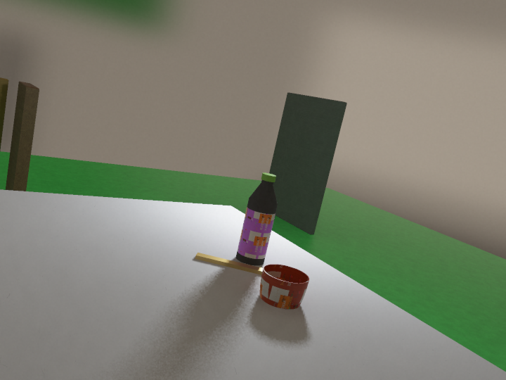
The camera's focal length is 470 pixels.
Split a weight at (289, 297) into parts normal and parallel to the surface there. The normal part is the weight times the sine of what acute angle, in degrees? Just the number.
6

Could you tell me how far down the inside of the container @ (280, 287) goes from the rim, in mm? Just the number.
47

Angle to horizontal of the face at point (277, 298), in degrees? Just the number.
82

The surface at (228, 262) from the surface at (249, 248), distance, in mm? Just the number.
59

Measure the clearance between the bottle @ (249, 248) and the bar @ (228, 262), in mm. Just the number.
24

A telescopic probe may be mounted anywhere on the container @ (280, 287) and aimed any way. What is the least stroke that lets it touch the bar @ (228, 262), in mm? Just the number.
62

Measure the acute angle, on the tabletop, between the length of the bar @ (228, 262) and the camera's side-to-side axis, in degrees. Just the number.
5

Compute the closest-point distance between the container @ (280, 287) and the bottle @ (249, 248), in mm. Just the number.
118

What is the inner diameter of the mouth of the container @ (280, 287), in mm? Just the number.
83

